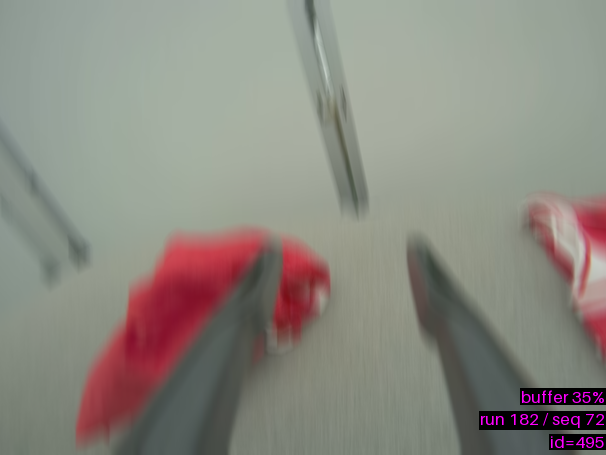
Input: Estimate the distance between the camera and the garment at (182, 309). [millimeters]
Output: 219
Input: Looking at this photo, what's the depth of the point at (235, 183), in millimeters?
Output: 866
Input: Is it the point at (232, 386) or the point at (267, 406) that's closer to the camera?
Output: point at (232, 386)
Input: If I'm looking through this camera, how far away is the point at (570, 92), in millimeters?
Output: 532
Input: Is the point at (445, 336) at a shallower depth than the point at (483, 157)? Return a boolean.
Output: true
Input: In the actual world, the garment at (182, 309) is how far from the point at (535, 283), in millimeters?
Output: 280
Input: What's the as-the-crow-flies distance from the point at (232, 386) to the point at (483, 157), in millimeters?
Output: 725
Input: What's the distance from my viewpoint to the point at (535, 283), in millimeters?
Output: 245
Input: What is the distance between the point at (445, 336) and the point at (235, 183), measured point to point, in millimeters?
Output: 832
